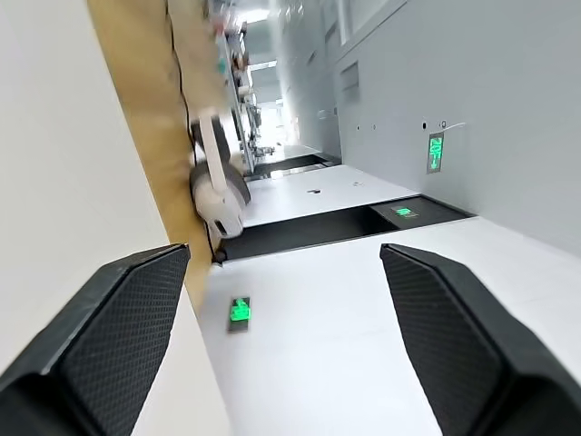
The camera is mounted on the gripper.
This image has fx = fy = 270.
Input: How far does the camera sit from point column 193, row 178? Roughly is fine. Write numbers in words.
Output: Twenty-two inches.
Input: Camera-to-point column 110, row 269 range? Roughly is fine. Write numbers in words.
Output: Three inches.
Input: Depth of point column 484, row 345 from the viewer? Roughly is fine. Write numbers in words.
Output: Two inches.
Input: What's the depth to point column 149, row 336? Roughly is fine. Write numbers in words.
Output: Three inches.
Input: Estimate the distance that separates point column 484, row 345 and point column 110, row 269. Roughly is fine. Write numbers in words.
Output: Three inches.
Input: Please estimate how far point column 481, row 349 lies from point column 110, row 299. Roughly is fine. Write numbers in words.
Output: Three inches.
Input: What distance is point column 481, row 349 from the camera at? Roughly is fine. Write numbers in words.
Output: Two inches.
